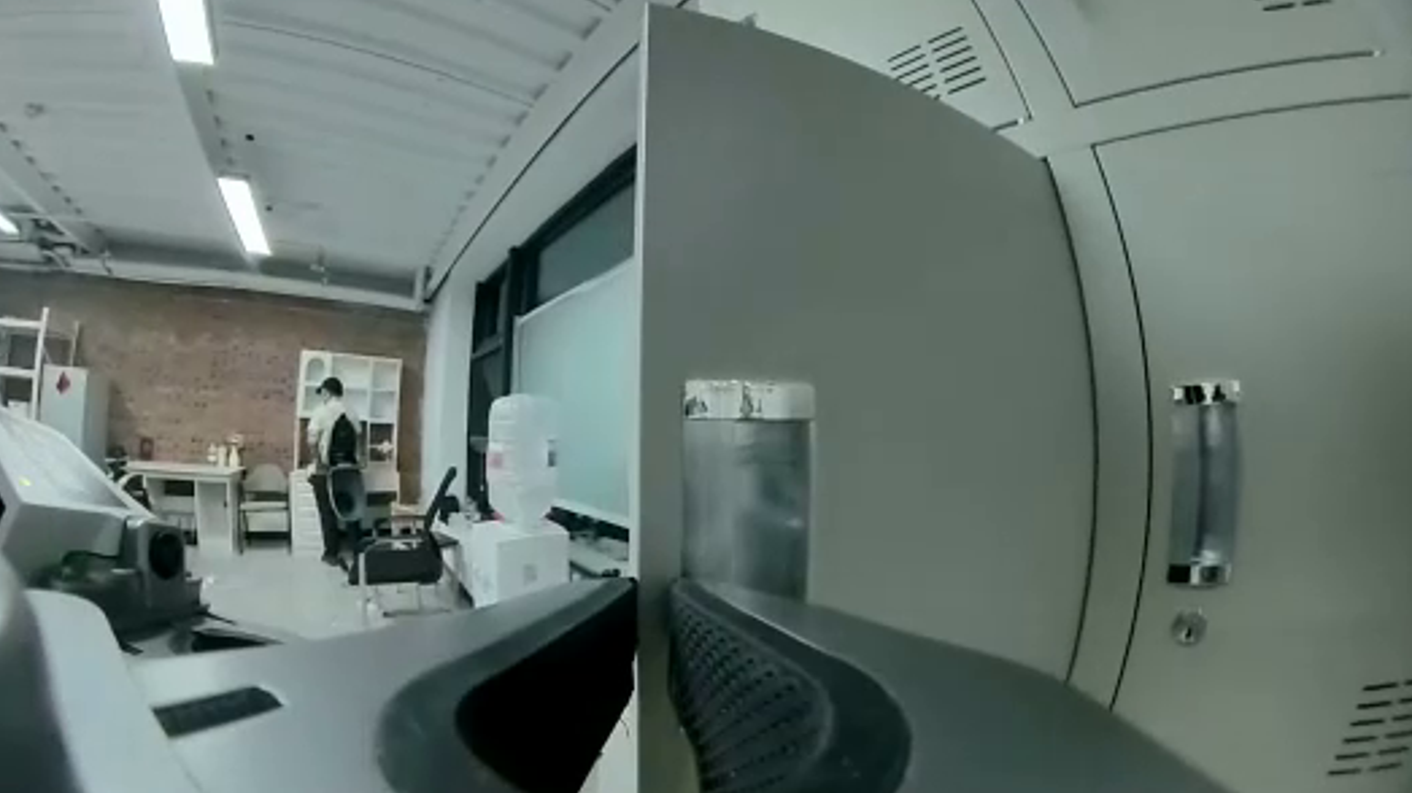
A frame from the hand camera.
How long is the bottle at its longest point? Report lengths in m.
Estimated 0.5 m.
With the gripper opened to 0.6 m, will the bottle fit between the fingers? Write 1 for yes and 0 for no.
1
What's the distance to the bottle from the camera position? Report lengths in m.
1.4 m, roughly.
